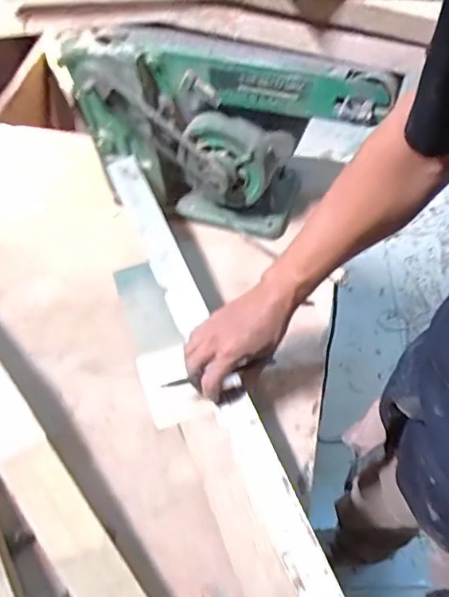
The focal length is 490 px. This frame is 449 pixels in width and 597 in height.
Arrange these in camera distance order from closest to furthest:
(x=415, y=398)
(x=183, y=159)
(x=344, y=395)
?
(x=415, y=398), (x=183, y=159), (x=344, y=395)

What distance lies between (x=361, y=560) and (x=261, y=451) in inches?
26.98

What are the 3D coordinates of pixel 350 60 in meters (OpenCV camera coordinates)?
(0.154, -0.276, 0.620)

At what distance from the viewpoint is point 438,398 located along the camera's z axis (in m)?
0.37

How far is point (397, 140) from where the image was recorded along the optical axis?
0.44 meters

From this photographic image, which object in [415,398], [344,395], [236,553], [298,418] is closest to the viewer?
[415,398]

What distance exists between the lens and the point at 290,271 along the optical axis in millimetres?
541

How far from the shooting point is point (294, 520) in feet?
1.66

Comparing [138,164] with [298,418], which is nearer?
[298,418]

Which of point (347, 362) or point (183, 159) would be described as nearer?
point (183, 159)

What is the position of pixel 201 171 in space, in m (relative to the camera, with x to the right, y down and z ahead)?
(-0.028, -0.181, 0.776)

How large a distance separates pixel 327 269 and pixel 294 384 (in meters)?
0.21

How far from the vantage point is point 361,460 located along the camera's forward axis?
559 millimetres

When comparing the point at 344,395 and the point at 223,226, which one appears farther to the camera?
the point at 344,395

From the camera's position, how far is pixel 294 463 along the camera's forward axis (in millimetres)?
586

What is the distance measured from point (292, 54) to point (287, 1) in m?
0.05

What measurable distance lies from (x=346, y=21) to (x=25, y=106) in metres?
1.10

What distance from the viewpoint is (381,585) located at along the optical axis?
105.4 centimetres

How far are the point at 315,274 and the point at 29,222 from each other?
1.820 feet

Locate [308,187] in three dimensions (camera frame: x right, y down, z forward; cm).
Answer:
(15.3, -19.0, 89.7)

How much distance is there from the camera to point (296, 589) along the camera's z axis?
0.47 meters

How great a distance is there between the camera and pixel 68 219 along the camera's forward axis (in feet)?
2.90

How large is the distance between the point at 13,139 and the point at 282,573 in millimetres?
868
